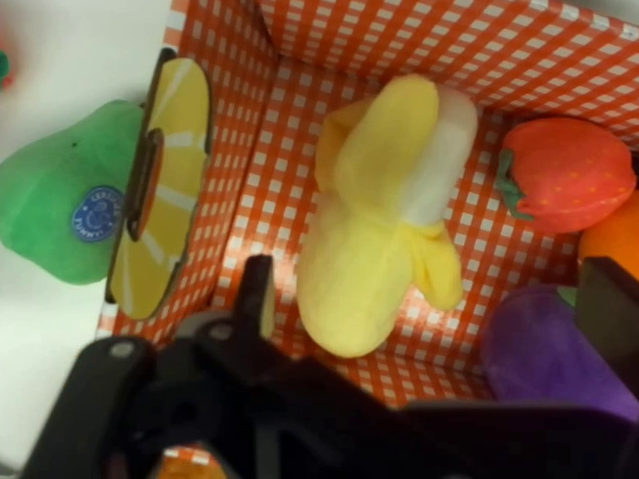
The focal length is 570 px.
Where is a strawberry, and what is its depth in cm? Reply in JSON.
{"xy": [566, 174], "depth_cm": 23.1}
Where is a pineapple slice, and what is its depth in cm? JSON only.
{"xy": [168, 186], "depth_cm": 16.2}
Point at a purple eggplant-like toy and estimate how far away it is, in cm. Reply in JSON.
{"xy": [544, 356], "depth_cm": 23.4}
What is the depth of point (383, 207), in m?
0.21
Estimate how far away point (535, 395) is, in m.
0.24
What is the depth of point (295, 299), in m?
0.28
